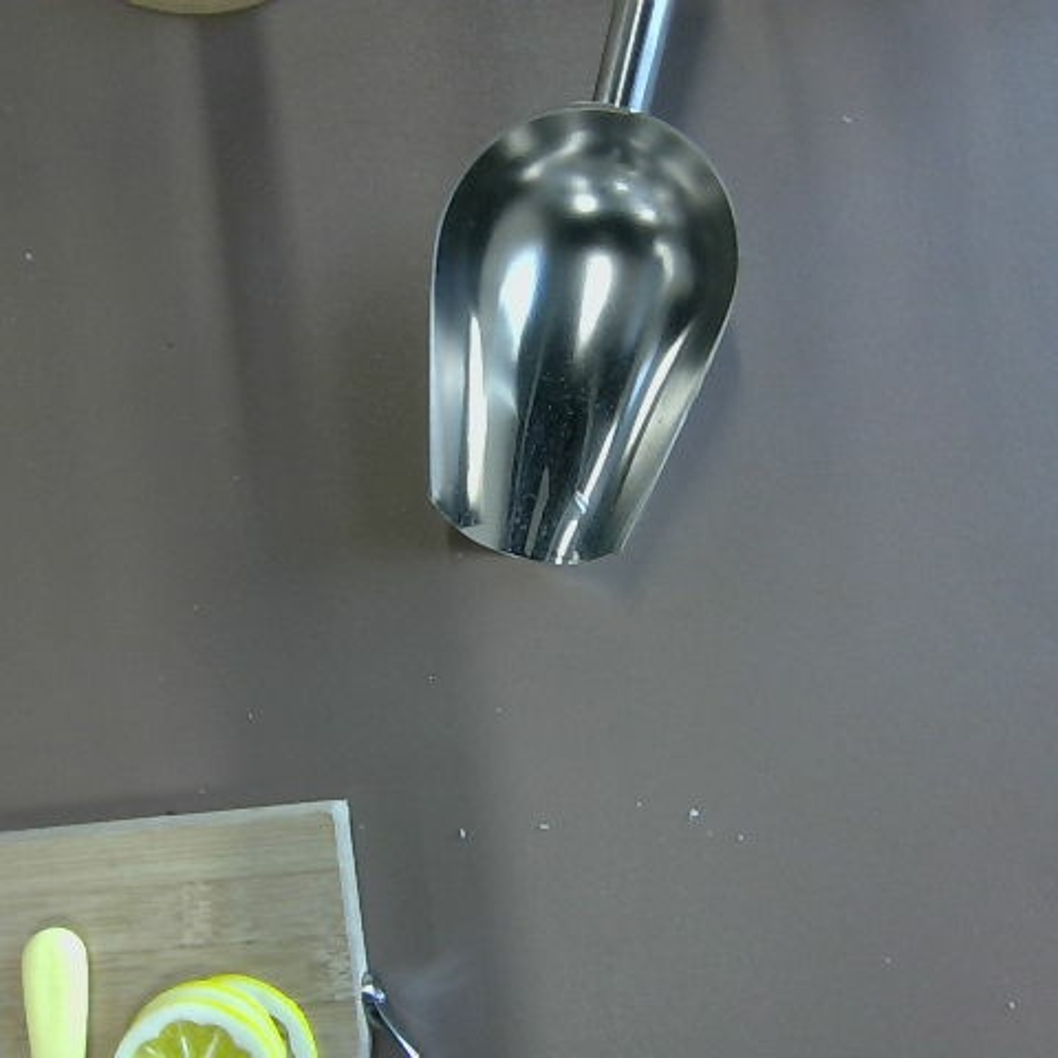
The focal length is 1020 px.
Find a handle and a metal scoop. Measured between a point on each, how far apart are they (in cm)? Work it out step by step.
Handle: pixel (642, 42), depth ~ 31.4 cm
Metal scoop: pixel (589, 241), depth ~ 33.1 cm
Offset across the image ~ 5.8 cm
Depth offset = 33.1 - 31.4 = 1.7 cm
Total distance = sqrt(offset across the image**2 + depth offset**2) = sqrt(5.8**2 + 1.7**2) = 6.0 cm
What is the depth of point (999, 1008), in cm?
34.0
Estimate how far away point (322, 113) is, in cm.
37.3
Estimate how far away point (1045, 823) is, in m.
0.341
